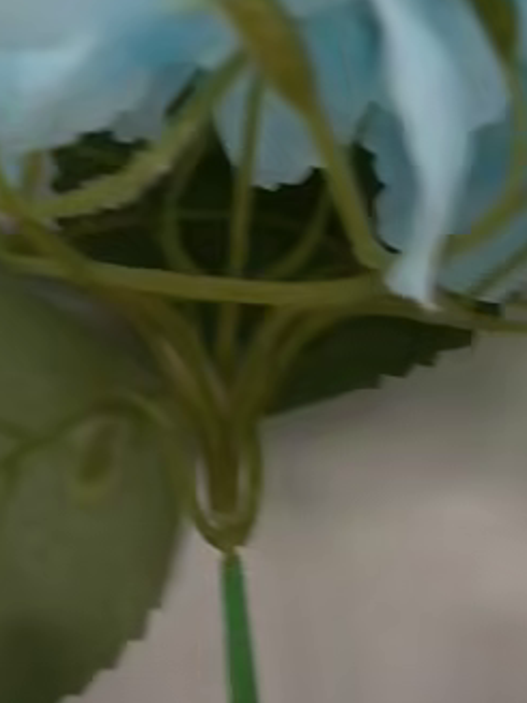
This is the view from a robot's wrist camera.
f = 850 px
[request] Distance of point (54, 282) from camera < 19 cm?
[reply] yes
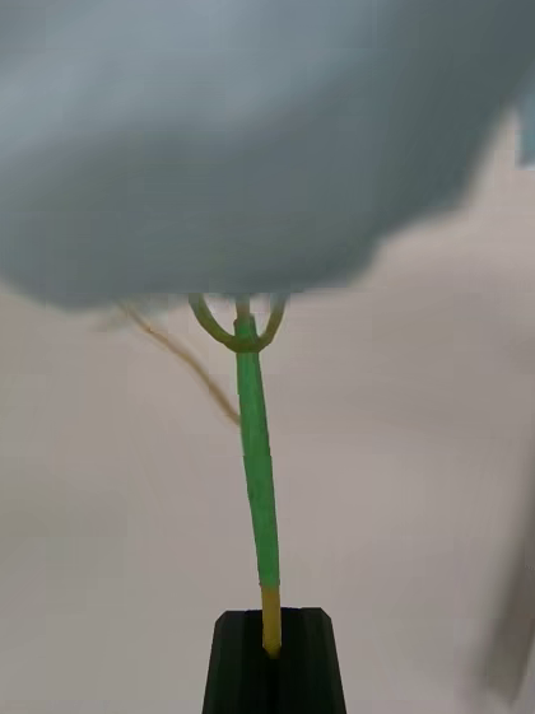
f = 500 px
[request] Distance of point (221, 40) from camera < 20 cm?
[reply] no
